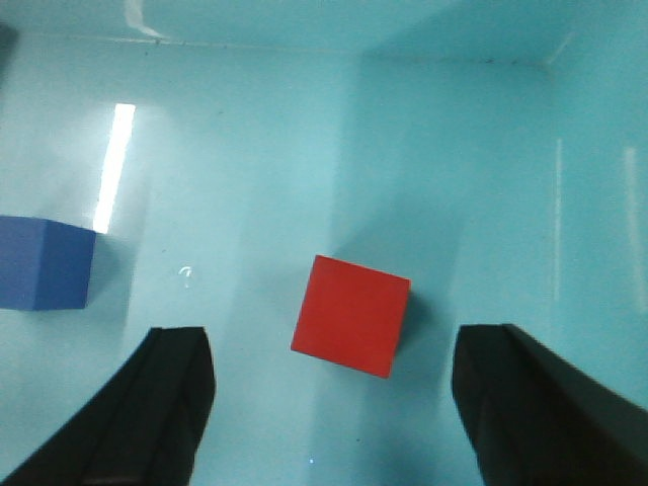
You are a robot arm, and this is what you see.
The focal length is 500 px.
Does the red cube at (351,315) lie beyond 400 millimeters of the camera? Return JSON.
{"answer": false}
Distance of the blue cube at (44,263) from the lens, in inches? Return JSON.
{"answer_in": 8}
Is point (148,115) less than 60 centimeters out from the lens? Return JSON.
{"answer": true}
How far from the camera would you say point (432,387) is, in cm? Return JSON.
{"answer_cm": 21}
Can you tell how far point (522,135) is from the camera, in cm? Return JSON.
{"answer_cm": 23}
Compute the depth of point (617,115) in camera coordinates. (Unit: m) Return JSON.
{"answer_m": 0.17}
